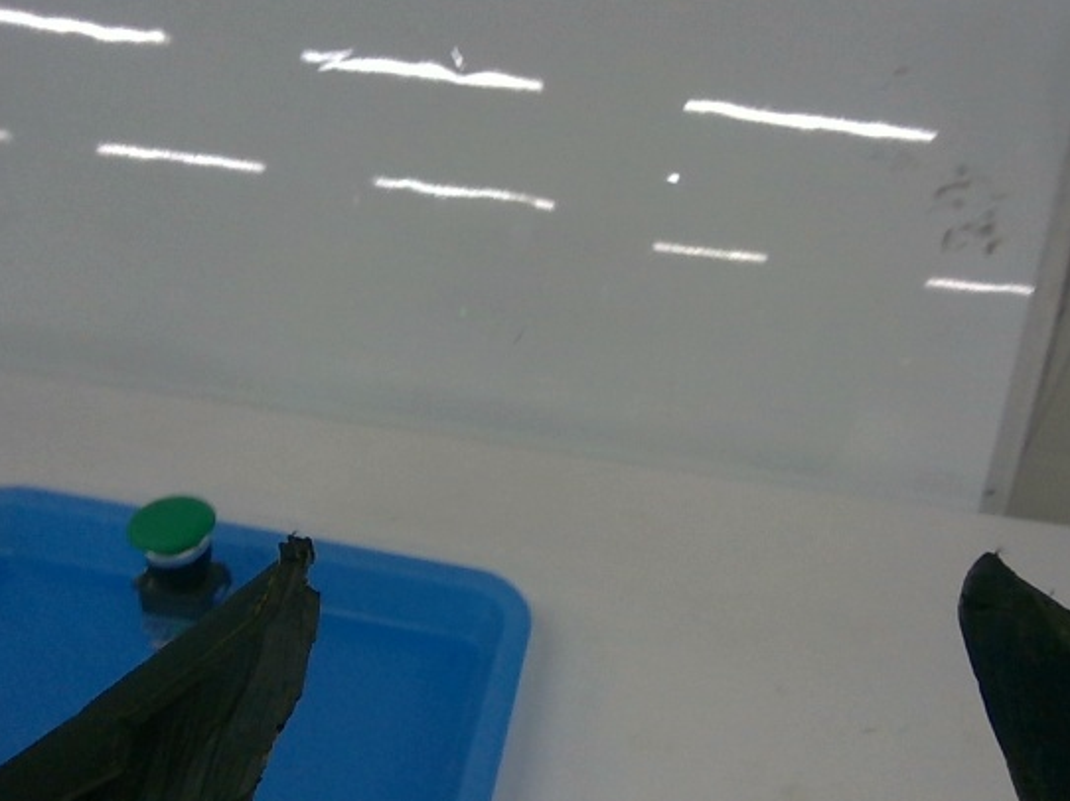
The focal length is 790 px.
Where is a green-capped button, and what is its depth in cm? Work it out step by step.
Position in the image: (168, 525)
Opposite edges: (129, 525), (214, 525)
Size in pixels = 214 − 129 = 85 px
Real size ≈ 3.8 cm
Depth = focal length × real size / size in pixels = 790 × 3.8 / 85 = 35.3 cm
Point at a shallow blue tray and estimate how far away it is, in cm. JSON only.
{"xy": [60, 551], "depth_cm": 43.5}
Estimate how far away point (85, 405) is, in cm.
57.5
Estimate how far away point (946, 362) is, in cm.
57.5
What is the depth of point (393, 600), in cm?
41.9
